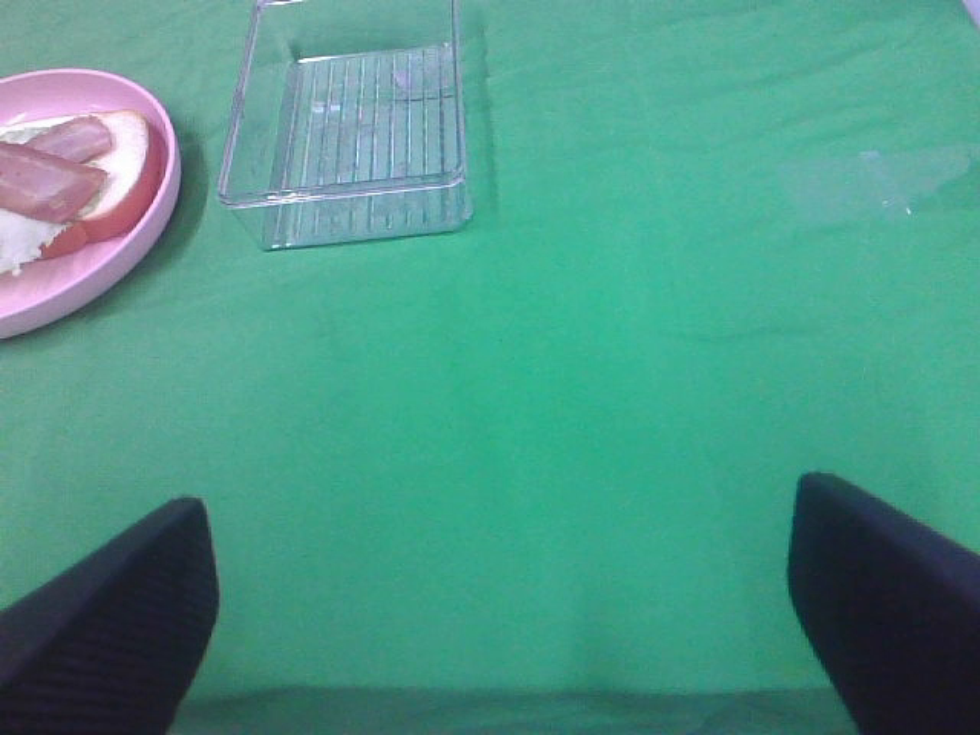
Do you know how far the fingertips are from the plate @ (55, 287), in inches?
Approximately 15.5 inches
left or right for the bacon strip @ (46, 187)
Left
